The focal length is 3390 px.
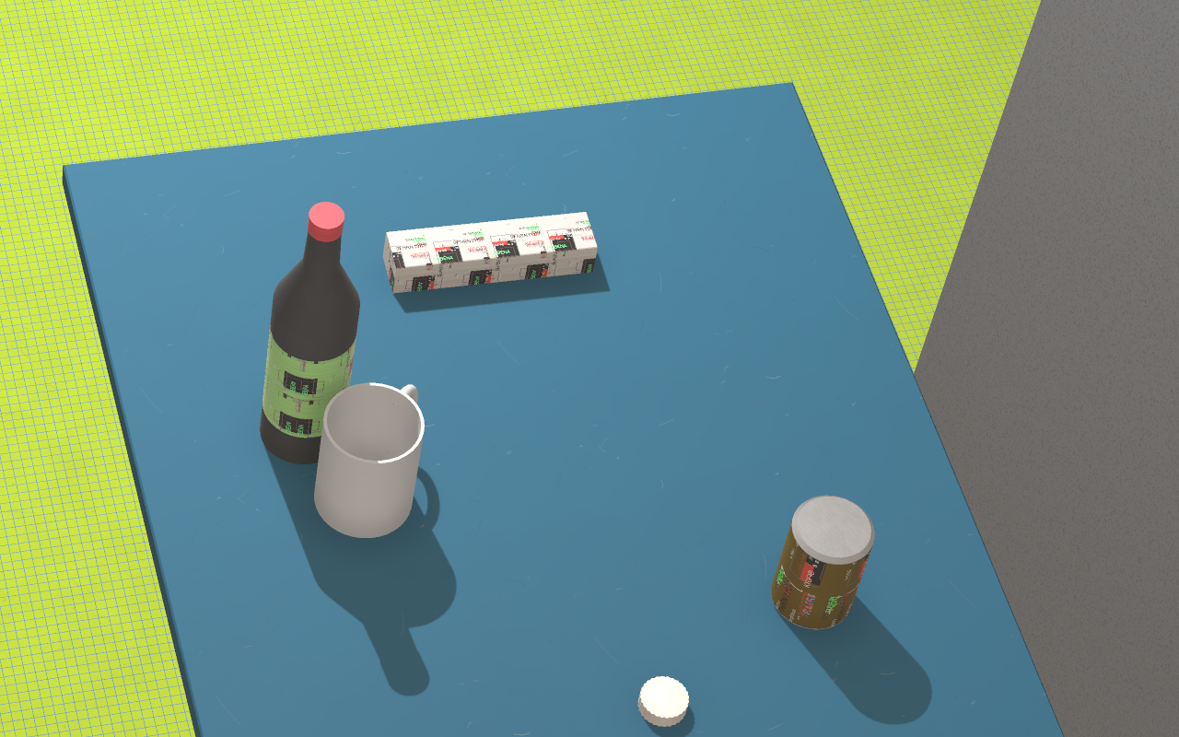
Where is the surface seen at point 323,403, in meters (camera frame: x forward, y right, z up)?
(3.003, -0.235, -0.031)

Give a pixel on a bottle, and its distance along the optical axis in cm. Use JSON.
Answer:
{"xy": [309, 342], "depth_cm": 293.1}

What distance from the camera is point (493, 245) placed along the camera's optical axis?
3211mm

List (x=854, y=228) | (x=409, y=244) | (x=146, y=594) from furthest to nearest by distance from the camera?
(x=854, y=228), (x=146, y=594), (x=409, y=244)

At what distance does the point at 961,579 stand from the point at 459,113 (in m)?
1.310

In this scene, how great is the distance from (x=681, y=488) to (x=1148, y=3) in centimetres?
65.6

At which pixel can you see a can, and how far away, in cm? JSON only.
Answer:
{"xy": [822, 562], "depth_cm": 294.9}

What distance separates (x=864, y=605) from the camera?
305.6 cm

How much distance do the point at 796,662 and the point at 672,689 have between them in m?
0.124

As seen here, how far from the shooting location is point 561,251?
10.564ft

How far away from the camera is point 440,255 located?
319.4 cm

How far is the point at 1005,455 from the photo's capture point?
3.724 meters

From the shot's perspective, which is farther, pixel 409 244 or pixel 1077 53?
pixel 1077 53

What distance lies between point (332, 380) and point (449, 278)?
10.44 inches

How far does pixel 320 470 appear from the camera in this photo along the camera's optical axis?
9.843ft

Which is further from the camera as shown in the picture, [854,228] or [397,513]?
[854,228]

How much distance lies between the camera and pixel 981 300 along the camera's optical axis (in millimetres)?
3732

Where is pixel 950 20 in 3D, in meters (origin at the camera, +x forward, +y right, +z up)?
(4.410, 0.469, 0.452)

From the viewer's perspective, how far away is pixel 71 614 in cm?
365.6
